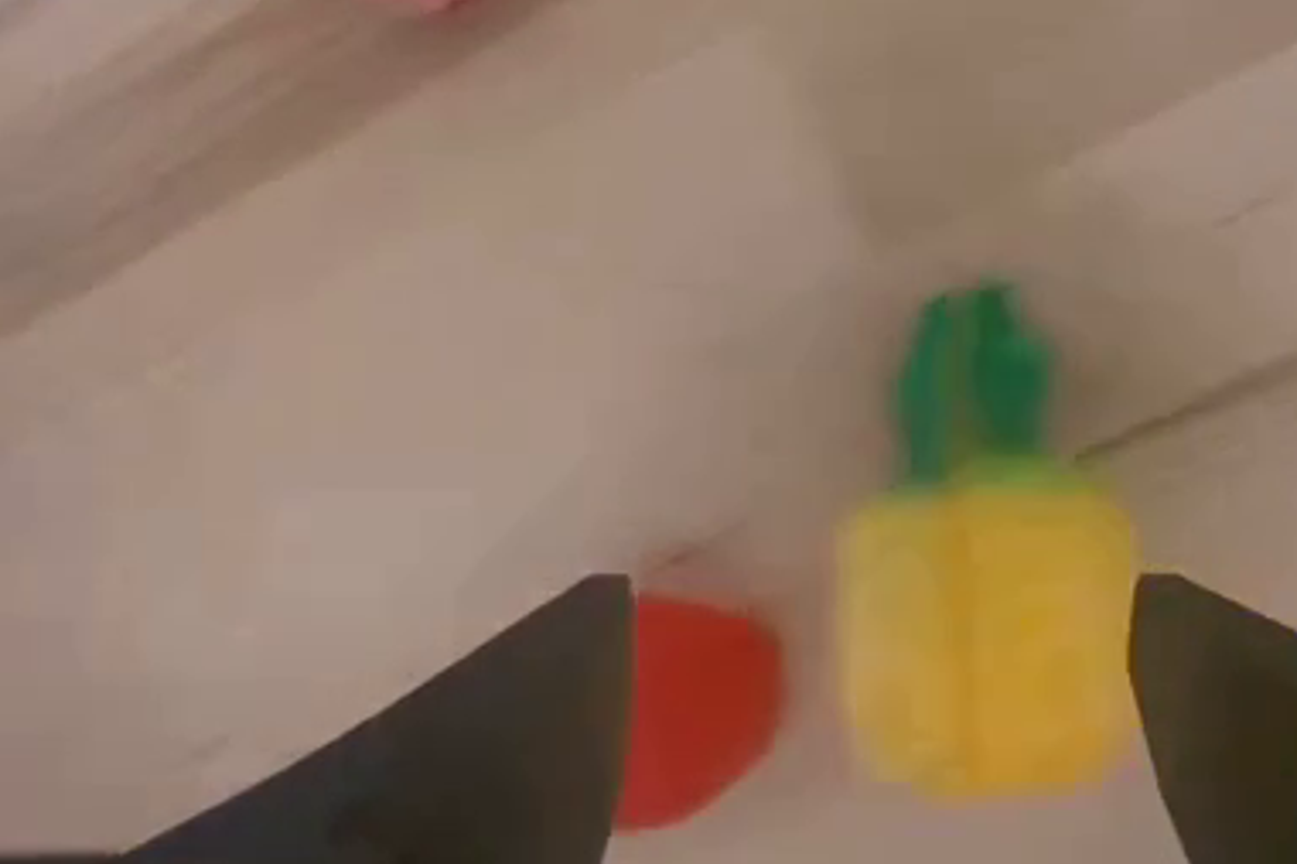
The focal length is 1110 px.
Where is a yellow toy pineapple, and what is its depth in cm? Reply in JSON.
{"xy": [988, 551], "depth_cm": 16.2}
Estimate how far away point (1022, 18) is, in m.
0.188
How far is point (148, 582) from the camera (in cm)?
22.7
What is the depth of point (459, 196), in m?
0.206
